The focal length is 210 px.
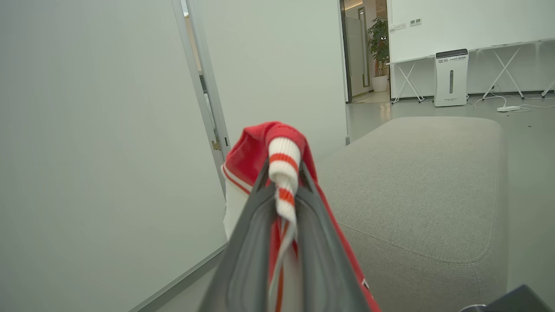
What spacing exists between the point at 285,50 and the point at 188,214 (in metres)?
0.813

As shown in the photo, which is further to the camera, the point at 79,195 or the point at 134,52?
the point at 134,52

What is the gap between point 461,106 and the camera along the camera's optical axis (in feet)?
8.224

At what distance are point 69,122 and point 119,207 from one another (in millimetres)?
261

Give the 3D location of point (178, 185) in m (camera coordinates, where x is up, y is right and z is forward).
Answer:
(-0.120, -0.333, 0.709)

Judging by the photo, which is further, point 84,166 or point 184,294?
point 184,294

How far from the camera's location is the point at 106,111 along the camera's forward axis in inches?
21.91

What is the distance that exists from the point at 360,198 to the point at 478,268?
0.242 meters

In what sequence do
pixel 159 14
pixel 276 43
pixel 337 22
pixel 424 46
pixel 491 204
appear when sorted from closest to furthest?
pixel 491 204, pixel 159 14, pixel 276 43, pixel 337 22, pixel 424 46

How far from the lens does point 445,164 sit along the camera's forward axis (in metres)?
0.592

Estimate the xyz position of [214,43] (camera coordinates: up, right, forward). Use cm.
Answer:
(37.9, -22.4, 74.8)

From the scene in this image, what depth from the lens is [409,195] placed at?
489mm

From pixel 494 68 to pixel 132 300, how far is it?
3.760 metres

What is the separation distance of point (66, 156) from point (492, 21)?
12.127 feet

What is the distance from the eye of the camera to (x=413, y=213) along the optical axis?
438 millimetres

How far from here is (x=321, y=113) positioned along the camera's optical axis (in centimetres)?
123.1

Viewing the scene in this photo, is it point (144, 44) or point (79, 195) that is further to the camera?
point (144, 44)

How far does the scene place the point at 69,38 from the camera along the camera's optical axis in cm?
48.4

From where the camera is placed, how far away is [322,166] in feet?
2.423

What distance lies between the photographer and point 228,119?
818 millimetres

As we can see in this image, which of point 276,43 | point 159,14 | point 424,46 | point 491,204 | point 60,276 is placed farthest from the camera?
point 424,46

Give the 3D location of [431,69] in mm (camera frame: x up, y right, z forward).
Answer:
(1129, 2173, 2923)

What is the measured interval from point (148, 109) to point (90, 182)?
0.820ft
